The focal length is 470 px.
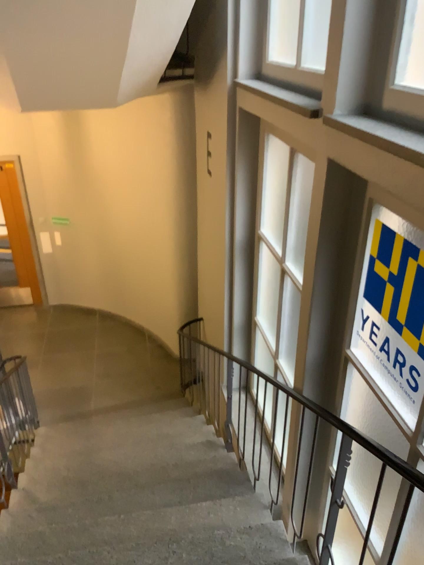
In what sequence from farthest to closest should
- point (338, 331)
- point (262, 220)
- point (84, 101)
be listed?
point (84, 101) > point (262, 220) > point (338, 331)

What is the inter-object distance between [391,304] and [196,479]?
199cm

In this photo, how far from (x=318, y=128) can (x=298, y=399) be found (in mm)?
1267

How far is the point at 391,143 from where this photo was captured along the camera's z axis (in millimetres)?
1521

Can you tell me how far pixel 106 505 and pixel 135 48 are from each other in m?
2.95

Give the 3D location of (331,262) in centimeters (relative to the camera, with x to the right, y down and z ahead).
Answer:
(58, -7, 231)

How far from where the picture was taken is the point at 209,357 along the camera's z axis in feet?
14.5

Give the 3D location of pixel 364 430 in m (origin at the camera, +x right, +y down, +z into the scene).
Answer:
(0.81, 0.82, 2.51)

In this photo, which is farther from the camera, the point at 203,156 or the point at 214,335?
the point at 214,335

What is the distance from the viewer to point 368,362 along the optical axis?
7.30 feet

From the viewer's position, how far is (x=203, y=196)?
465cm

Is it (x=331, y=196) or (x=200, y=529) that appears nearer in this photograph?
(x=331, y=196)

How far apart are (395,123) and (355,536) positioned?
202 centimetres

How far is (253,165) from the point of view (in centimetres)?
370

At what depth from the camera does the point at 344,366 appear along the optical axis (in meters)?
2.51

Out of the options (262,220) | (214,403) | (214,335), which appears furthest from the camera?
(214,335)

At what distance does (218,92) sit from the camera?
3.83m

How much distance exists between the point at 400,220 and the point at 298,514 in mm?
2107

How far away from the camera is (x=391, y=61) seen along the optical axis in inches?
70.8

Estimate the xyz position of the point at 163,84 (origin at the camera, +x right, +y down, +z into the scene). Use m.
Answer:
(-0.41, -1.67, 4.11)

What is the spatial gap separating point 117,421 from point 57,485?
1426 mm

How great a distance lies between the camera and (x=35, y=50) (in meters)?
2.92

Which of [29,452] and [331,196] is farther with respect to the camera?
[29,452]
